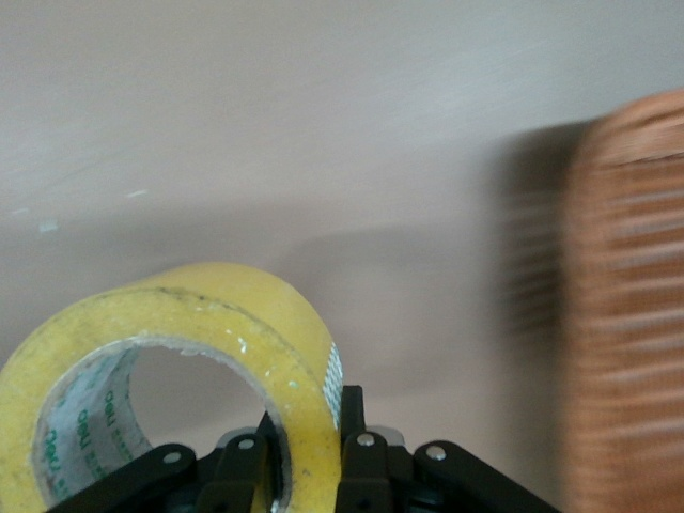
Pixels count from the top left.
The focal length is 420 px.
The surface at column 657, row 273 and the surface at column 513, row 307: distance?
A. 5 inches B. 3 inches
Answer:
B.
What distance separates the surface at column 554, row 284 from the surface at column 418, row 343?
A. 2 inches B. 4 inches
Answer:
B.
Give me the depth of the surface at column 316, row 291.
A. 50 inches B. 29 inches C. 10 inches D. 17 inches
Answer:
C.
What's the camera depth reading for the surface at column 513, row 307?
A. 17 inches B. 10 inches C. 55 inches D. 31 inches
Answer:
B.
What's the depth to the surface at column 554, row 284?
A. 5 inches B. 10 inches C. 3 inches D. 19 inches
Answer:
B.
